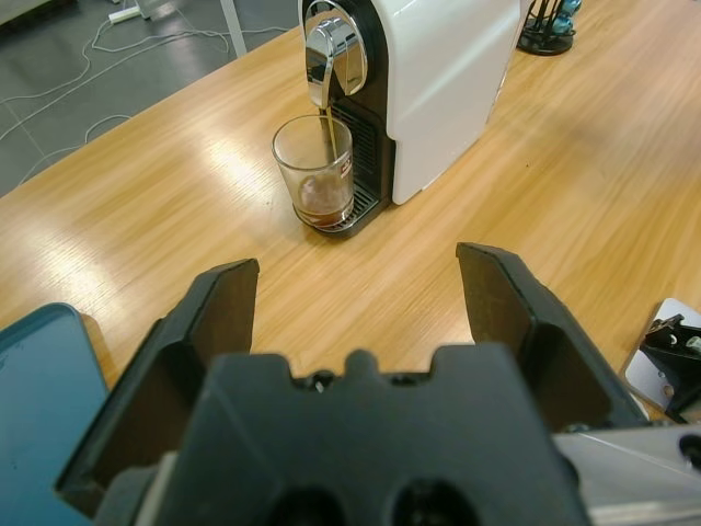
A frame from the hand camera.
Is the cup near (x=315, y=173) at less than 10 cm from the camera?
No

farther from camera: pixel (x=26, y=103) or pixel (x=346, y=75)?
pixel (x=26, y=103)

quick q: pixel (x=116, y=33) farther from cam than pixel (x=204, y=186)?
Yes

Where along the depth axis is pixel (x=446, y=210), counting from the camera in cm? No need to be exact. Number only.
39

